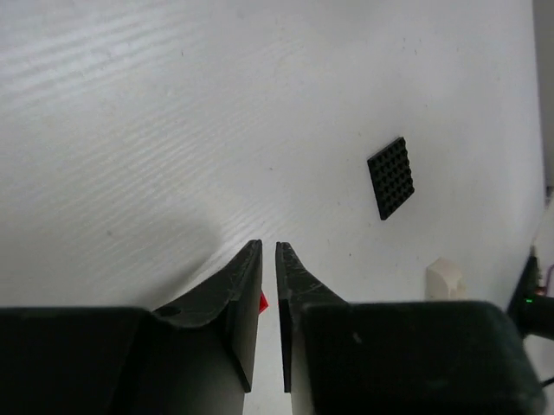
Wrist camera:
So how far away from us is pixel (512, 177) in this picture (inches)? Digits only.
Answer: 18.7
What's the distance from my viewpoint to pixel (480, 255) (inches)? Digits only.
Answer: 16.0
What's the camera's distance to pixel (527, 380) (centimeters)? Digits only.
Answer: 3.0
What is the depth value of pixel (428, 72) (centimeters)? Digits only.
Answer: 28.5
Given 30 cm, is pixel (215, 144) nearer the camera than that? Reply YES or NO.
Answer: YES
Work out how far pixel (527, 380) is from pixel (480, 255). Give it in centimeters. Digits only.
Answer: 43.9
